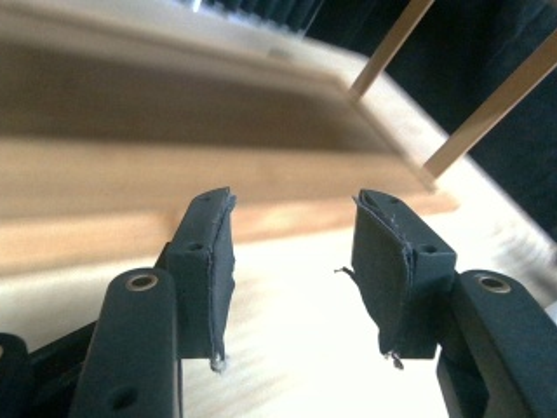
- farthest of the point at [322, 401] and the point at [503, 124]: the point at [503, 124]
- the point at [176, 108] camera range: 0.3 meters
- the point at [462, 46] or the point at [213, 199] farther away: the point at [462, 46]
